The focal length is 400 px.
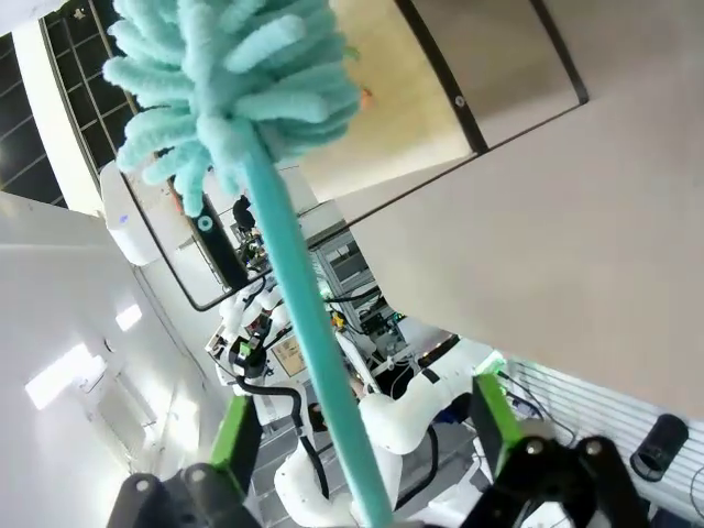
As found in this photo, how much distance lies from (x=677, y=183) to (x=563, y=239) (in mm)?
205

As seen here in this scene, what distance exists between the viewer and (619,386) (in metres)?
0.46

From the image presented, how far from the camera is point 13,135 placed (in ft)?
11.43

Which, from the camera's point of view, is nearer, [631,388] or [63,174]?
[631,388]

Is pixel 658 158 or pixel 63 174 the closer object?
pixel 658 158

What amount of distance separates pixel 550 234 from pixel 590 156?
0.488 feet

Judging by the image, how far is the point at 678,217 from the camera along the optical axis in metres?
0.26

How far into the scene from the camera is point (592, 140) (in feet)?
1.06

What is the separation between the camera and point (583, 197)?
379 mm

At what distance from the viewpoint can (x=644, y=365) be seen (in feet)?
1.29

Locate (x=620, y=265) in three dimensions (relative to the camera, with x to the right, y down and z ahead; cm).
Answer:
(30.5, -1.2, 37.2)

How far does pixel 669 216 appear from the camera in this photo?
0.895ft

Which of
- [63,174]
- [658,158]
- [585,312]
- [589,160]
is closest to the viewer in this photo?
[658,158]

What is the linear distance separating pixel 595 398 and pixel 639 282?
0.36 m

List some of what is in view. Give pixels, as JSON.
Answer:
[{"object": "duster", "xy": [233, 77]}]

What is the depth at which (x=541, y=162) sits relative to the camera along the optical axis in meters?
0.41

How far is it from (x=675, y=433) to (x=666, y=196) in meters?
0.43

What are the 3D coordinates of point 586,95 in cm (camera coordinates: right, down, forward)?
(21.8, -16.3, 29.0)
